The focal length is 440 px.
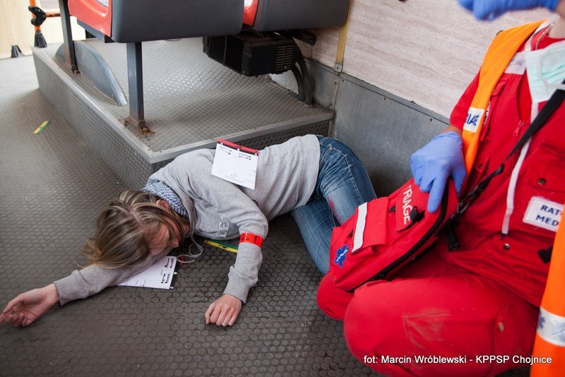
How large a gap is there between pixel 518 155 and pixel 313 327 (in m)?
0.80

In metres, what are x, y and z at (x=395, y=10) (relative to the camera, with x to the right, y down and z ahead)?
(0.47, -0.75, 1.83)

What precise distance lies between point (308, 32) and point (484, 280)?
1.61 m

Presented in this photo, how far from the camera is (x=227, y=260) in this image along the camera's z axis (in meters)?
1.62

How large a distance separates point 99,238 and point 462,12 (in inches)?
58.6

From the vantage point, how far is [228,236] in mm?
1655

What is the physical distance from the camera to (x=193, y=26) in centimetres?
160

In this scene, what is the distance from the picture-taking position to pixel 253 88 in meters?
2.42

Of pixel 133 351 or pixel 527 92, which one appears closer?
pixel 527 92

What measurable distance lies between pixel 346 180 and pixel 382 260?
541 mm

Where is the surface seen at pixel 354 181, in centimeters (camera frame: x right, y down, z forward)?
(28, -3, 168)

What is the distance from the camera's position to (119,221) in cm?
134

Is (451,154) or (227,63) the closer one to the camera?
(451,154)

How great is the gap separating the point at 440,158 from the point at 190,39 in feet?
6.56

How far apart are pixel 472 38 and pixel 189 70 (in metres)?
1.45

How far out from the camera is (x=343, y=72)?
2154mm

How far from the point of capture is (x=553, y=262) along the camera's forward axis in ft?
2.85

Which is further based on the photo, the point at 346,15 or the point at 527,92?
the point at 346,15

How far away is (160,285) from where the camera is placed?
148cm

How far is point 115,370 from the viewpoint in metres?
1.22

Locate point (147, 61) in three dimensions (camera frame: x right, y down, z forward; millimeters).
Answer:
(-742, -700, 2404)

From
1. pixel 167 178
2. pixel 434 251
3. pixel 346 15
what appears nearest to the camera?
pixel 434 251

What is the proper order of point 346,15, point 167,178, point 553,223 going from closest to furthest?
point 553,223 < point 167,178 < point 346,15
